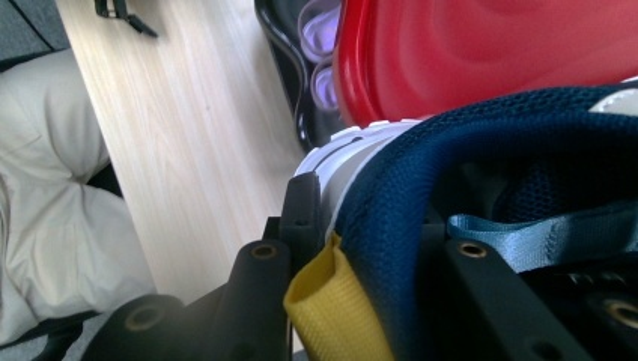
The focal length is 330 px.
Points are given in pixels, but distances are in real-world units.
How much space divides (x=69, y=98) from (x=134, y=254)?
0.901 ft

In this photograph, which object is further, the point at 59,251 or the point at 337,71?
the point at 59,251

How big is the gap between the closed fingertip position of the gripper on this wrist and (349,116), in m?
0.10

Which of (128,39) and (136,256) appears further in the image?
(136,256)

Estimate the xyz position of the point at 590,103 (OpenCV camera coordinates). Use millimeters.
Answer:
(67, -19, 80)

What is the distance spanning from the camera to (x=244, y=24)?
488mm

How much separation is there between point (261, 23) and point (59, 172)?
424 mm

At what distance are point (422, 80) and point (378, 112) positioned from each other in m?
0.03

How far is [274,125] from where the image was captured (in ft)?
1.63

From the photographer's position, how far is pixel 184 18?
0.47 meters

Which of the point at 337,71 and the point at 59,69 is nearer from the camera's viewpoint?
the point at 337,71

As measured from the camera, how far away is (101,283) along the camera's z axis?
1.682 feet

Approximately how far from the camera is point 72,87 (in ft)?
1.72

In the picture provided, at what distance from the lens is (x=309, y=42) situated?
0.38 m

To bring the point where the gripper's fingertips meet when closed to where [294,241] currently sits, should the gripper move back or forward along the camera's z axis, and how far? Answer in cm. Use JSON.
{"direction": "back", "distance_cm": 3.0}

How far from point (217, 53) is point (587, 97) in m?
0.49

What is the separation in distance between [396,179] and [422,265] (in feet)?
0.07

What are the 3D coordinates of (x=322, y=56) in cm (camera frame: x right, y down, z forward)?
(0.5, -14.3, 37.7)

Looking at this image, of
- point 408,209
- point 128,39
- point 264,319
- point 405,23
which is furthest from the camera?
point 128,39

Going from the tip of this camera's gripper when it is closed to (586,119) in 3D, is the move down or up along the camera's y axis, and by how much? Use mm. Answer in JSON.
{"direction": "up", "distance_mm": 21}

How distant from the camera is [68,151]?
54.1 cm

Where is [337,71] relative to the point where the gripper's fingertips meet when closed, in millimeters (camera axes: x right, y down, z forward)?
(3, -73, 89)

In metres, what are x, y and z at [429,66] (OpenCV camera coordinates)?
(0.067, -0.068, 0.196)

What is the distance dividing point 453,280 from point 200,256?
1.544ft

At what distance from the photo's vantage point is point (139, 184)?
467 mm

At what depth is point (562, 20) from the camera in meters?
0.17

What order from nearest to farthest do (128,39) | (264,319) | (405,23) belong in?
(264,319)
(405,23)
(128,39)
